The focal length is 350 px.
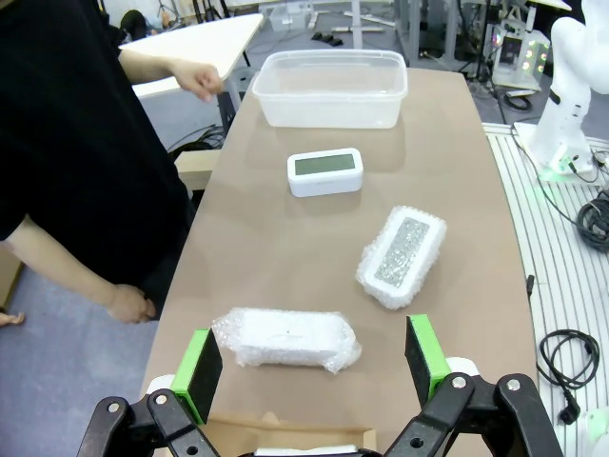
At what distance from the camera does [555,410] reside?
464 mm

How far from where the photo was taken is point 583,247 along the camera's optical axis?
0.64 metres

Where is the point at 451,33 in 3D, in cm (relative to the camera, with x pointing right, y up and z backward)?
(102.4, 142.1, -202.3)

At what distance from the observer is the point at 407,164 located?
2.167ft

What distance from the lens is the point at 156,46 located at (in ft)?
4.12

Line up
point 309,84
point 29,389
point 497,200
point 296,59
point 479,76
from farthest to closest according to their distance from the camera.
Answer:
point 479,76, point 29,389, point 309,84, point 296,59, point 497,200

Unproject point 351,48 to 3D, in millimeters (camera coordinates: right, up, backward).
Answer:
(384, 1612, -2692)

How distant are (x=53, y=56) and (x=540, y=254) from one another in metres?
0.99

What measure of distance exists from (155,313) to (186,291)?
305 millimetres

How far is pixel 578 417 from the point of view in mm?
421

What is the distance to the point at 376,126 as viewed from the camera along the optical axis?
2.360ft

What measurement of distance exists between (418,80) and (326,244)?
560 mm

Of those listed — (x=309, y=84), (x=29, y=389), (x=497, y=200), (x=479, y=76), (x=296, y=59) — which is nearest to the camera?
(x=497, y=200)

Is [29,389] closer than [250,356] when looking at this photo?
No

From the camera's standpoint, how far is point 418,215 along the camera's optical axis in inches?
19.85

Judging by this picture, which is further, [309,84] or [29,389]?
[29,389]

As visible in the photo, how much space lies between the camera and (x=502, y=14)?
73.23 inches

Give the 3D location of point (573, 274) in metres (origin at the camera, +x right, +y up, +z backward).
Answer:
(0.595, -0.091, -0.609)

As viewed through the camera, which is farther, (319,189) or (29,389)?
(29,389)

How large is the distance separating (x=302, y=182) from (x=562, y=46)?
2.178 feet

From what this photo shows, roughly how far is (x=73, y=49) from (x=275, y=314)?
511 millimetres

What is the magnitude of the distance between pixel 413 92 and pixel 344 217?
1.419 feet

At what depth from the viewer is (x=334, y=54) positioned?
75.9 centimetres
